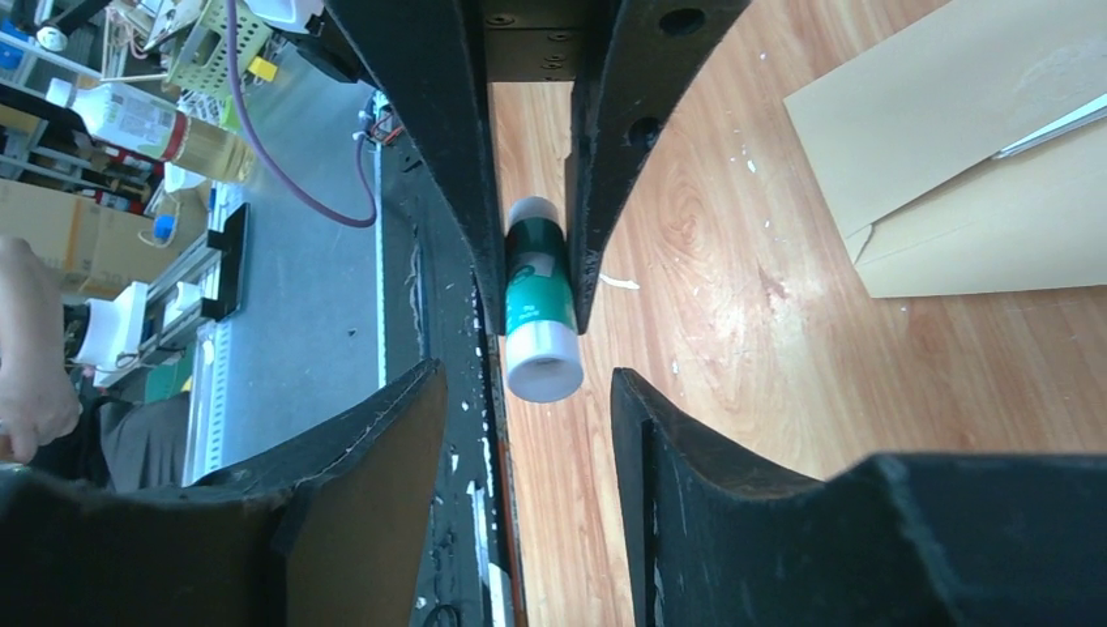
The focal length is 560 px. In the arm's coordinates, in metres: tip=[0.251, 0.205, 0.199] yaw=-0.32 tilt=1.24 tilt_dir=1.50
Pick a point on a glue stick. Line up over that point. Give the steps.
Glue stick: at (543, 342)
Where the gripper would land: (525, 378)
Gap right in the picture ≈ 0.013 m
Gap up in the picture ≈ 0.006 m
Picture right, in the arm's axes = (cos(yaw), sin(yaw)) = (cos(-0.32), sin(-0.32)) = (0.949, -0.315)
Picture up, in the arm's axes = (-sin(yaw), cos(yaw)) = (0.315, 0.949)
Move = gap right · picture right + gap up · picture up = 0.013 · (0.949, -0.315) + 0.006 · (0.315, 0.949) = (0.014, 0.002) m
Goal = tip + move = (0.251, 0.205) + (0.014, 0.002) = (0.265, 0.207) m
Distance to move = √(0.014² + 0.002²) = 0.014 m
Lined up before moving (within 0.02 m)? 0.014 < 0.02, so yes
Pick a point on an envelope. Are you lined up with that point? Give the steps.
Envelope: at (962, 222)
Where the gripper would land: (525, 378)
Gap right in the picture ≈ 0.105 m
Gap up in the picture ≈ 0.082 m
Picture right, in the arm's axes = (cos(yaw), sin(yaw)) = (cos(-0.32), sin(-0.32)) = (0.949, -0.315)
Picture up, in the arm's axes = (-sin(yaw), cos(yaw)) = (0.315, 0.949)
Move = gap right · picture right + gap up · picture up = 0.105 · (0.949, -0.315) + 0.082 · (0.315, 0.949) = (0.125, 0.045) m
Goal = tip + move = (0.251, 0.205) + (0.125, 0.045) = (0.376, 0.250) m
Distance to move = √(0.125² + 0.045²) = 0.133 m
Lined up (within 0.02 m)? 0.133 ≥ 0.02, so no
